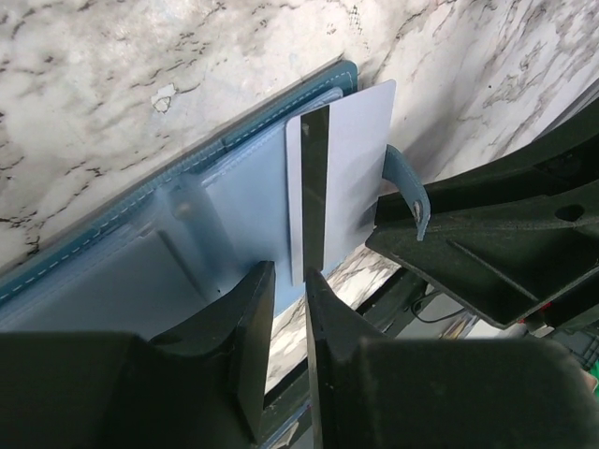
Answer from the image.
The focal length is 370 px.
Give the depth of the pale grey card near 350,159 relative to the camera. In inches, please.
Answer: I'd estimate 5.8 inches.
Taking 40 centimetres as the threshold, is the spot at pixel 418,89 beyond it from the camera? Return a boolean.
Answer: false
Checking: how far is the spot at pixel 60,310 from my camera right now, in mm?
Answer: It's about 94 millimetres away.
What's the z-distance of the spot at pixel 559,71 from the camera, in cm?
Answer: About 31.4 centimetres.
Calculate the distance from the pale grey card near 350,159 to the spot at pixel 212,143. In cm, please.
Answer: Approximately 6.0 centimetres.
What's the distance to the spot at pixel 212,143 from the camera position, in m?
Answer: The depth is 0.109 metres.
